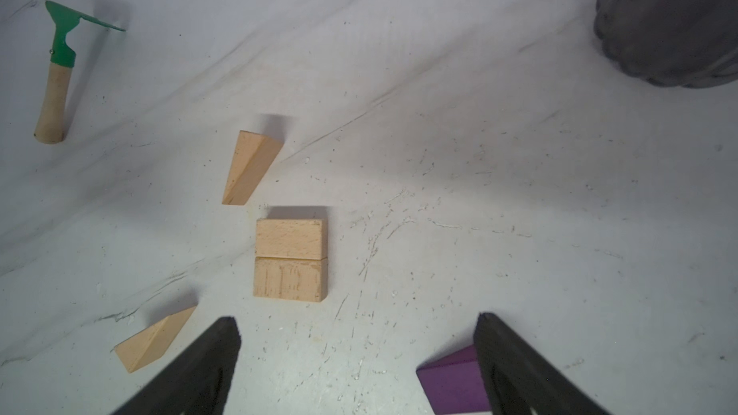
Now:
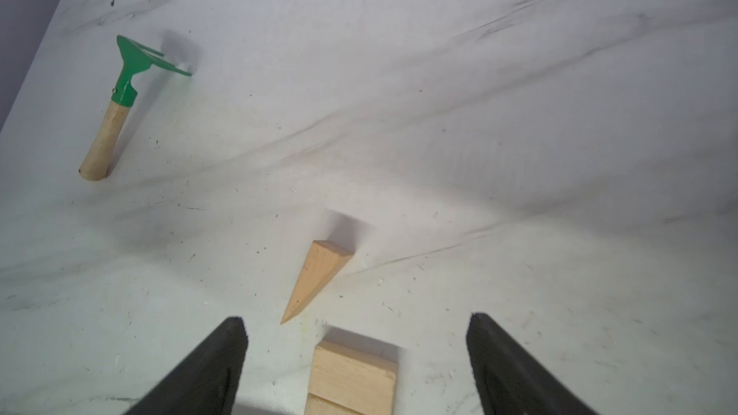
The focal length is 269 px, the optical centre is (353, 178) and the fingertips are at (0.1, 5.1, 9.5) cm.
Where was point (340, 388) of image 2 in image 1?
[279, 245]
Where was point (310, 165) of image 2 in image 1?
[239, 81]
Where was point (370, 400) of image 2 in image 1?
[304, 246]
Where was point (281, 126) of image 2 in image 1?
[210, 55]
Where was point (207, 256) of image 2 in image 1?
[162, 181]
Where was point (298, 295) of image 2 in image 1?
[233, 176]
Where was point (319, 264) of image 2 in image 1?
[247, 147]
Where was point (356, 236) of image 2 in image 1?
[283, 129]
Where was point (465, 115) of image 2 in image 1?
[361, 5]
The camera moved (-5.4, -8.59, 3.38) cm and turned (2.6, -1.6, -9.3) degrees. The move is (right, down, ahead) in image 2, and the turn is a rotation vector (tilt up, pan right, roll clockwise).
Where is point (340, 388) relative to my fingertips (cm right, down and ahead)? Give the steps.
Same point in image 1: (279, 245)
Lens distortion: small
Corrected for the turn = (279, 245) rotated by (-2.6, 1.6, 9.3) degrees = (275, 245)
Shift in y = 245 - 388 = -143 px
Pixels from centre = 245 - 178 = 67 px
Depth = (focal length * move down - pixels from centre * move ahead) / shift = (269 * (-8.59) - 67 * 3.38) / (-143) = (-2310.71 - 226.46) / (-143) = -2537.17 / (-143) = 17.7 cm
Right of the camera ~ -0.8 cm
Down from the camera ~ 12.9 cm
From the fingertips = (right, down, depth) - fingertips = (-0.8, 12.9, 17.7) - (0.1, 5.1, 9.5) = (-0.9, 7.8, 8.2) cm
Is that point where the fingertips would close? no
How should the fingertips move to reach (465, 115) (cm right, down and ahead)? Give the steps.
Same point in image 1: (361, 5)
Lens distortion: small, but non-square pixels can throw off triangulation
Depth ~ 22.1 cm
Right of the camera ~ 9.3 cm
Down from the camera ~ -4.8 cm
From the fingertips = (right, down, depth) - fingertips = (9.3, -4.8, 22.1) - (0.1, 5.1, 9.5) = (9.2, -9.9, 12.6) cm
Is that point where the fingertips would close? no
